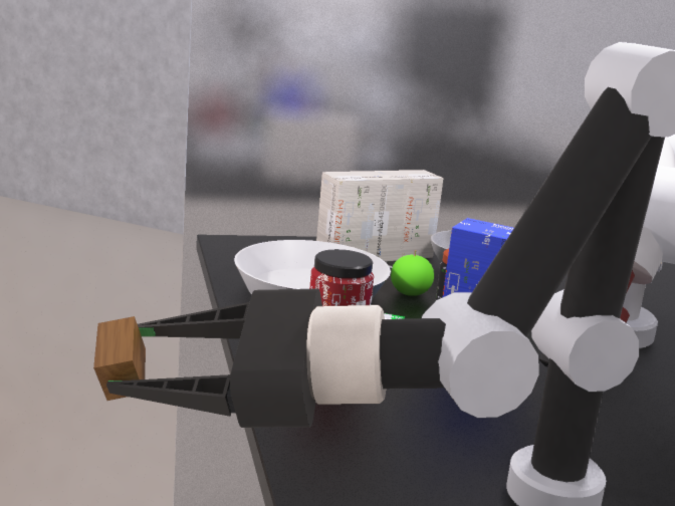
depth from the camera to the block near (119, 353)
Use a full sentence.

The depth at the block near (119, 353) is 65.0 cm.

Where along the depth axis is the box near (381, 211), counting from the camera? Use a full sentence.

The z-distance from the camera to the box near (381, 211) is 144.6 cm.

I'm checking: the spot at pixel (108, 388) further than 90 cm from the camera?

no

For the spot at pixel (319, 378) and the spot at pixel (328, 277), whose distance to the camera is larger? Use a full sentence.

Of the pair the spot at pixel (319, 378) and the spot at pixel (328, 277), the one farther out is the spot at pixel (328, 277).

